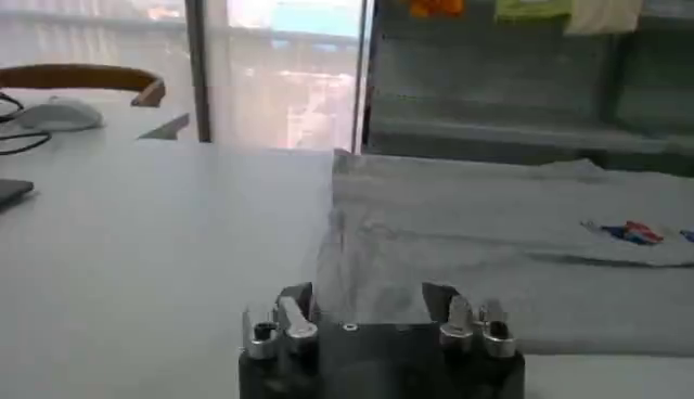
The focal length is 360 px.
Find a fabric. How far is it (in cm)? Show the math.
Location: (603, 21)
Edges: (570, 17), (638, 17)
Size in pixels = 638 - 570 = 68 px
Real size: about 18.4 cm
Distance from the camera = focal length * real size / size in pixels = 360 * 18.4 / 68 = 97.4 cm
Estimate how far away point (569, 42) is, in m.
1.292
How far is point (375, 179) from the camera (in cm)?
42.7
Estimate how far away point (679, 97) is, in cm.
117.0
